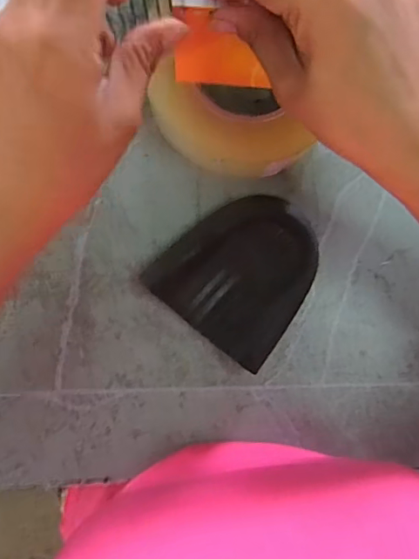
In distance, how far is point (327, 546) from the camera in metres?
0.23

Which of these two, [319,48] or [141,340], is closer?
[319,48]

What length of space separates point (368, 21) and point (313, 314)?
21.5 cm

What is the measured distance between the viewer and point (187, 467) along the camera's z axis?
31.6 cm

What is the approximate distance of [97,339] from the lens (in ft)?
1.19

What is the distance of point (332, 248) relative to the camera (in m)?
0.36

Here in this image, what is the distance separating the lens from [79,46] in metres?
0.19

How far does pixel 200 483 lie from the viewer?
288 millimetres

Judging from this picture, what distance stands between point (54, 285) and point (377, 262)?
231 millimetres

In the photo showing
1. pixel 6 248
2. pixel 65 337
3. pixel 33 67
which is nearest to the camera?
pixel 33 67

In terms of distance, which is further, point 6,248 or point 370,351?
point 370,351

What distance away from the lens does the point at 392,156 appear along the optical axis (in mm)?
212

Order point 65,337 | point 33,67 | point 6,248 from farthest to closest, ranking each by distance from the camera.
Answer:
point 65,337
point 6,248
point 33,67

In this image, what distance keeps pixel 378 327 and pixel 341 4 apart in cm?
23.7

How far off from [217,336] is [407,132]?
182 mm

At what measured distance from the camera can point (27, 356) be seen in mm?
362

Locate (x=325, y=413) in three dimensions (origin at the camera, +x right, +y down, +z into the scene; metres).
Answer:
(0.085, 0.098, 0.366)

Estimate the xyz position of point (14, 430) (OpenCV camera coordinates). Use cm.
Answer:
(-13.4, 10.4, 36.0)

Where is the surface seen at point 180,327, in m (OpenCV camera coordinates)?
(-0.020, 0.034, 0.360)

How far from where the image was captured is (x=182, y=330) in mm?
360

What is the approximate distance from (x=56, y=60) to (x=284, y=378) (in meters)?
0.26

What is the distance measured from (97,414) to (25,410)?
0.163ft
